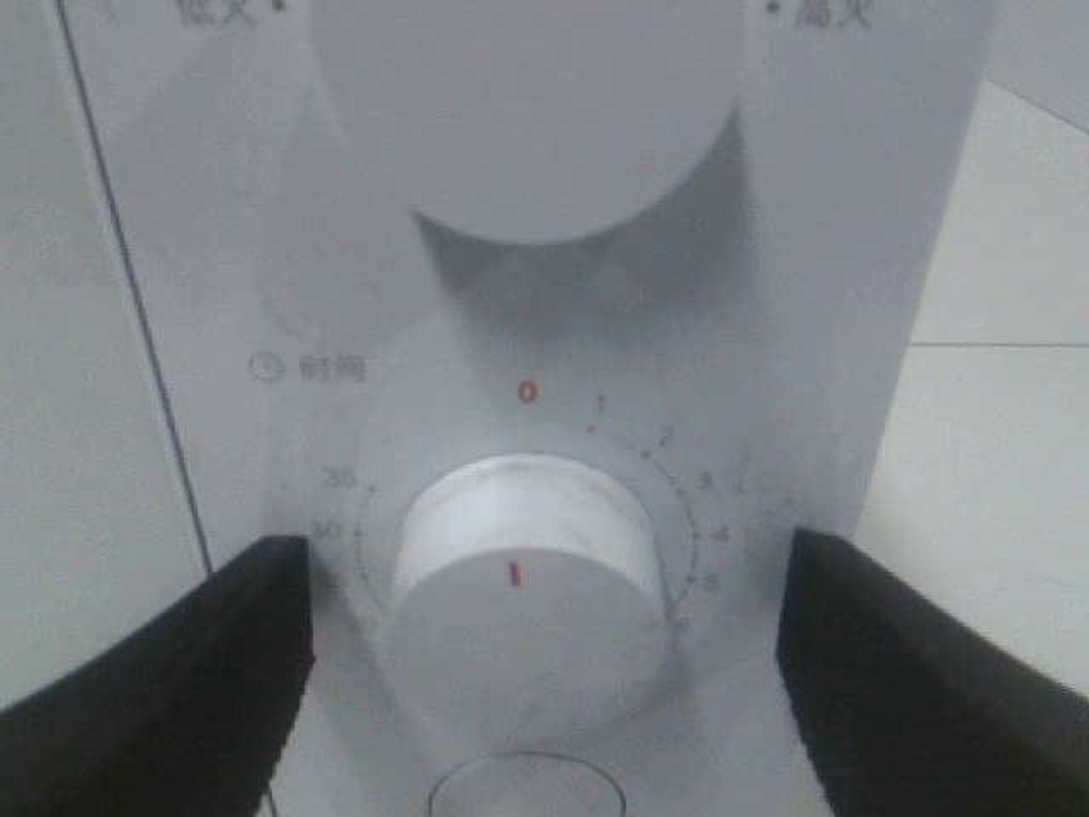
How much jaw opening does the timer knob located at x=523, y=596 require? approximately 37 millimetres
